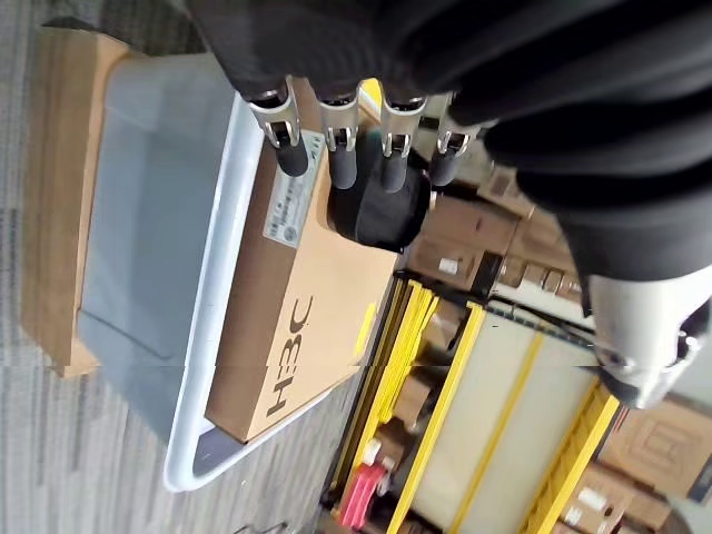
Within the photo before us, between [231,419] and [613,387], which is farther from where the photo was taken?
[231,419]

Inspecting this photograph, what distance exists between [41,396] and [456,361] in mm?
1659

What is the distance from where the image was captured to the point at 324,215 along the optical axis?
405 mm

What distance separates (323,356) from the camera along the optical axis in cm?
51.7

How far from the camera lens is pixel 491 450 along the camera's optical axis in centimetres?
222.5

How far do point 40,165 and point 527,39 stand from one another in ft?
2.270

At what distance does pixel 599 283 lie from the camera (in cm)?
14.3

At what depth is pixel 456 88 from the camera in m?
0.078

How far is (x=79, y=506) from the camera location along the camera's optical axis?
2.694ft

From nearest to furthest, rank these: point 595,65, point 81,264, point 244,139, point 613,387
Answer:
point 595,65
point 613,387
point 244,139
point 81,264

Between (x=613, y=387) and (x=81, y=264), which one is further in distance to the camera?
(x=81, y=264)

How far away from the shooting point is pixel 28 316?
1.829ft

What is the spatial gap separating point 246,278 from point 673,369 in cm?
36.9

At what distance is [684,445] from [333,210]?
2184 millimetres

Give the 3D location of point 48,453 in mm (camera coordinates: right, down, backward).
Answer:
(-658, 346, -716)

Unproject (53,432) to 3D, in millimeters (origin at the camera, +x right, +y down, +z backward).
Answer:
(-641, 300, -713)

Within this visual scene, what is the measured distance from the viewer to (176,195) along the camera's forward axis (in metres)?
0.411

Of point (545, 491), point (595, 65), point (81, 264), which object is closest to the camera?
point (595, 65)

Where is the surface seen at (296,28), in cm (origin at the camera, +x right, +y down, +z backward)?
(-1.3, -5.0, -6.8)

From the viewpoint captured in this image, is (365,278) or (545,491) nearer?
(365,278)

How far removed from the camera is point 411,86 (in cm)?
8.1

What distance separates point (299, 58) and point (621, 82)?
6.5 centimetres

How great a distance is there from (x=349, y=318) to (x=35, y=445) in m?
0.698
